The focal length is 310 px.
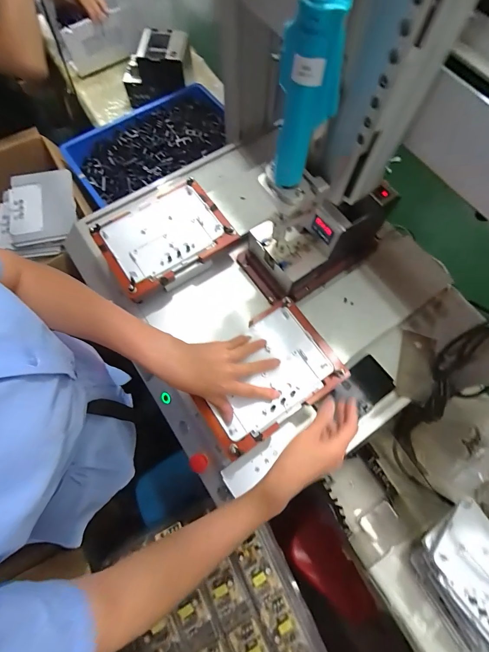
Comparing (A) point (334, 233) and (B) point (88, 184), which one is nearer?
(A) point (334, 233)

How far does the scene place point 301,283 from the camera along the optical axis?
52.4 cm

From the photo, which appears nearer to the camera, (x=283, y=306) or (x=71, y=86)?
(x=283, y=306)

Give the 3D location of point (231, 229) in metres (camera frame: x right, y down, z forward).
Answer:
(-0.023, -0.170, 0.548)

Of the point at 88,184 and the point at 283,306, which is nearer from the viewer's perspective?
the point at 283,306

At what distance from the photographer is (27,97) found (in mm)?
1003

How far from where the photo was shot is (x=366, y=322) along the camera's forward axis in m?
0.532

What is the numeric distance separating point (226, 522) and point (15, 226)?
723 millimetres

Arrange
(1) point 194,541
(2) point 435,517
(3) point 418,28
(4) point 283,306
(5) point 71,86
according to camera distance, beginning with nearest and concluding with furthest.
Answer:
(3) point 418,28, (1) point 194,541, (4) point 283,306, (2) point 435,517, (5) point 71,86

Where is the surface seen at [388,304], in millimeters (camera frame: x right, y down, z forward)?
(252, -37, 540)

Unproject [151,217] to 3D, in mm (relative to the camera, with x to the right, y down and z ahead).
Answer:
(-167, -195, 555)

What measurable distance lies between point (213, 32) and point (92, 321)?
3.167 feet

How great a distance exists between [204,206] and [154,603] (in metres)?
0.563

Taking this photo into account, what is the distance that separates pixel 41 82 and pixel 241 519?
1.378 m

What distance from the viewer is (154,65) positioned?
0.827 metres

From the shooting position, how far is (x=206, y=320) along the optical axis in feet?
1.884

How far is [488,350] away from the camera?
0.467 m

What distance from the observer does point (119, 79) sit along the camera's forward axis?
97.7 centimetres

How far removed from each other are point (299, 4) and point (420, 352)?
20.10 inches

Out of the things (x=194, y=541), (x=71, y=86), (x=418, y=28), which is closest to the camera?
(x=418, y=28)

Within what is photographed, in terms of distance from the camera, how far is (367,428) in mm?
506

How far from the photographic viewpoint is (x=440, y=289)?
58.5 centimetres

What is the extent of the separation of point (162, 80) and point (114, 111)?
0.252 meters
